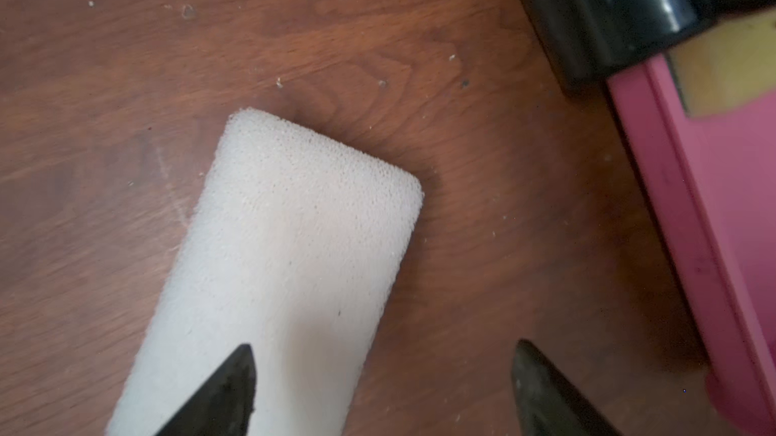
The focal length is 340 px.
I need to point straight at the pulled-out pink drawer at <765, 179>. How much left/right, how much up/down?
The offset is 17.6 centimeters right and 1.3 centimeters up.
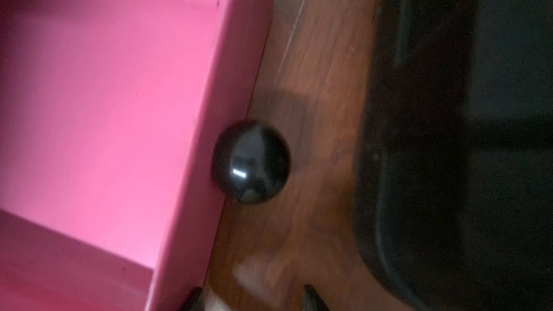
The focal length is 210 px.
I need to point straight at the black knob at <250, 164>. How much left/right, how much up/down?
The offset is 0.2 centimeters left and 6.2 centimeters up.
